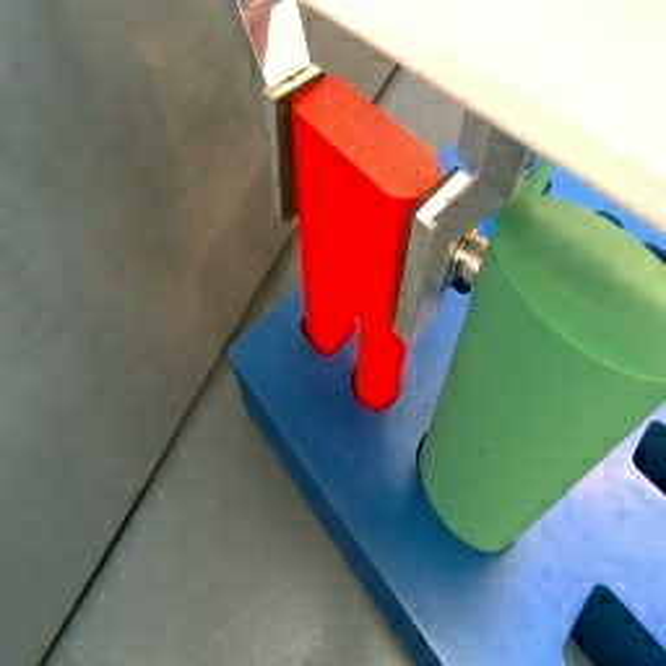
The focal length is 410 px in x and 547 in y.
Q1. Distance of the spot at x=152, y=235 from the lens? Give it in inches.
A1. 8.9 in.

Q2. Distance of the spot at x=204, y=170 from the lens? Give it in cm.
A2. 24.8 cm.

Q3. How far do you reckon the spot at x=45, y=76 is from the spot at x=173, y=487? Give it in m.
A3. 0.168 m.

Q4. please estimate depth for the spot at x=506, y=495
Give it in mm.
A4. 121 mm.

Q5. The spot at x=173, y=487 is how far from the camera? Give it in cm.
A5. 21.9 cm.

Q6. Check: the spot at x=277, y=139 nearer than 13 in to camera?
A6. Yep.

